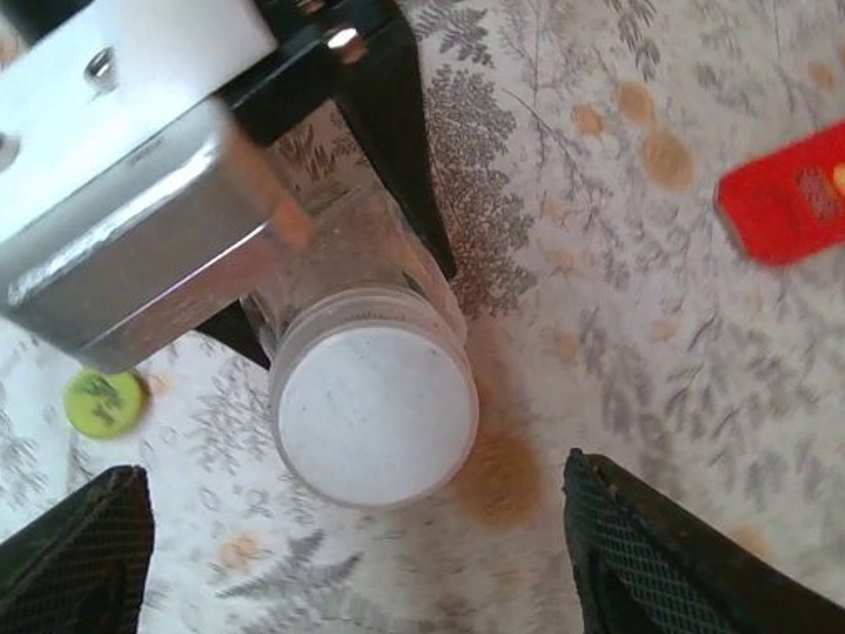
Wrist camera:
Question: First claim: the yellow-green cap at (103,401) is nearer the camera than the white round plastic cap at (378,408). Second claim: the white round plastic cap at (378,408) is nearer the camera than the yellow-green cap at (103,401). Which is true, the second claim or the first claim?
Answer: The second claim

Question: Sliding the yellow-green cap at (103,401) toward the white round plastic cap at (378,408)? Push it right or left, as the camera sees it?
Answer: Right

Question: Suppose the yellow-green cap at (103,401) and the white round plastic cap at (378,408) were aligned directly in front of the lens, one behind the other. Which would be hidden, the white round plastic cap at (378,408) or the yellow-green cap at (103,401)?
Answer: The yellow-green cap

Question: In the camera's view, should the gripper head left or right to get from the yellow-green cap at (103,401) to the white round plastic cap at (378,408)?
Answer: Right

